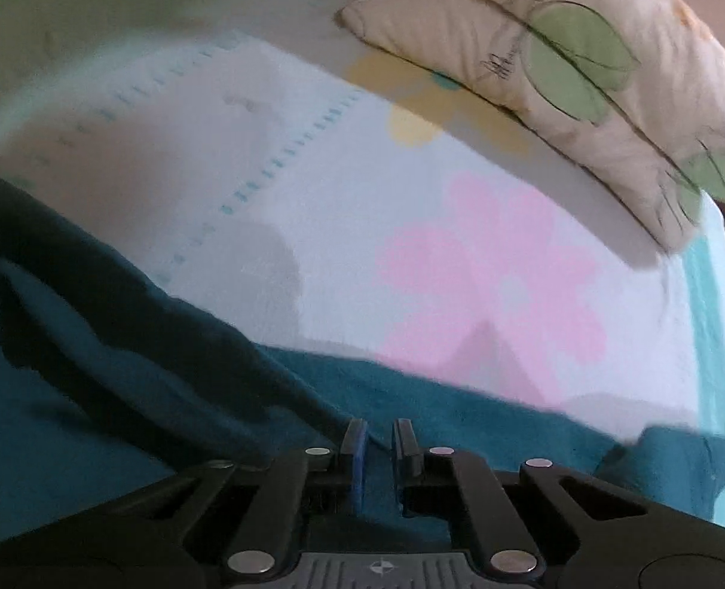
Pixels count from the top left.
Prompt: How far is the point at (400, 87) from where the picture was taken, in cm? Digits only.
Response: 46.5

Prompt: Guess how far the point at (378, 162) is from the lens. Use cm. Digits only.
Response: 38.6

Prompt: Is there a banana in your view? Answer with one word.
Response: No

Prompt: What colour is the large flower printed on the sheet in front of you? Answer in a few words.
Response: Pale pink

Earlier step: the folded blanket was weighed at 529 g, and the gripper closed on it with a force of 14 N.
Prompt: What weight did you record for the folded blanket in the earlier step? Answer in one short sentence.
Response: The folded blanket weighed 529 g.

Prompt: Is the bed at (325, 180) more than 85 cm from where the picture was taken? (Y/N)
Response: N

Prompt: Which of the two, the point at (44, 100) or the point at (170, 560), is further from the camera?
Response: point at (44, 100)

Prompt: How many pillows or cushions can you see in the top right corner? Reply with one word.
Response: One

